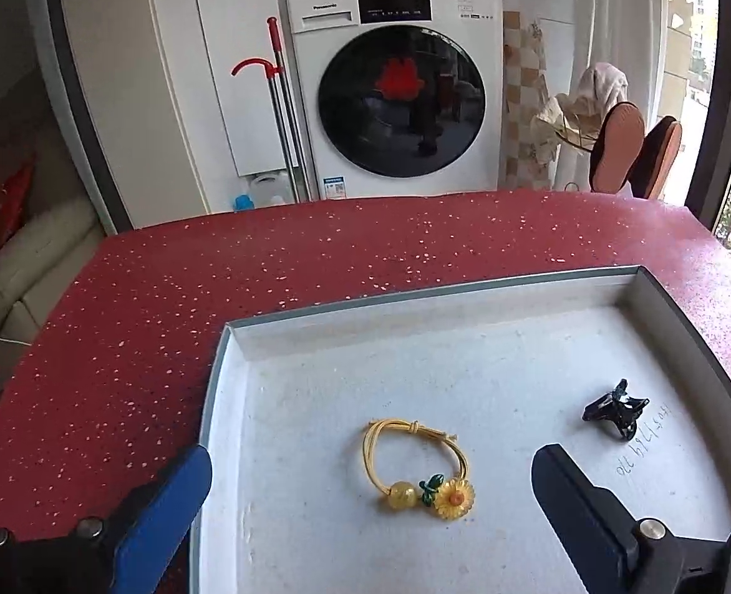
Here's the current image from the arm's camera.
Work out how far the spot at column 78, row 107 is from the spot at column 216, row 361. (Unit: centimetres) Answer in JSON.
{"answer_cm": 102.7}
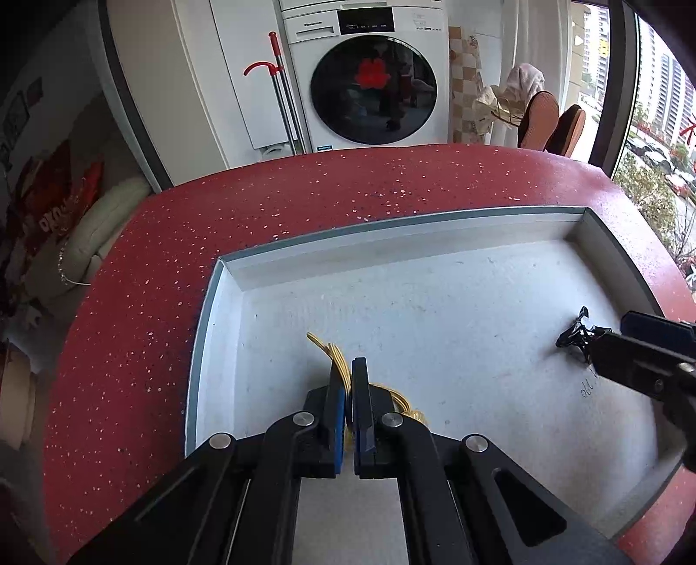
Work out how far the spot at column 311, row 187 is from the spot at column 243, row 87. (Unit: centimetres) Answer in JSON.
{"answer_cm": 100.4}
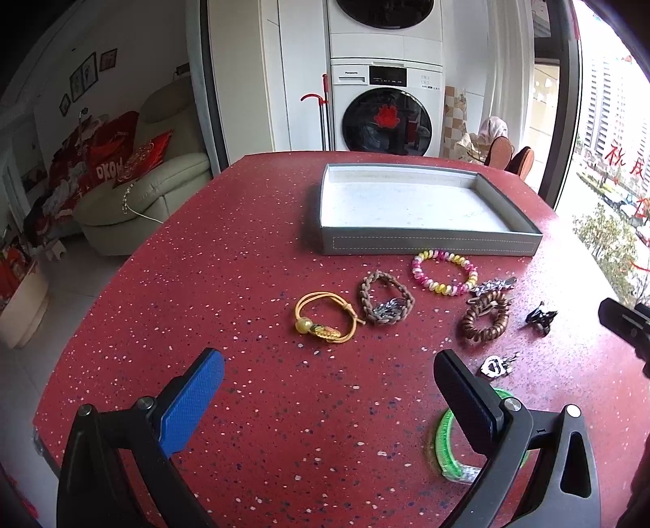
Work out how far the spot at column 139, row 435 is from the spot at column 271, row 132. (Unit: centimetres) Answer in JSON.
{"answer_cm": 123.6}
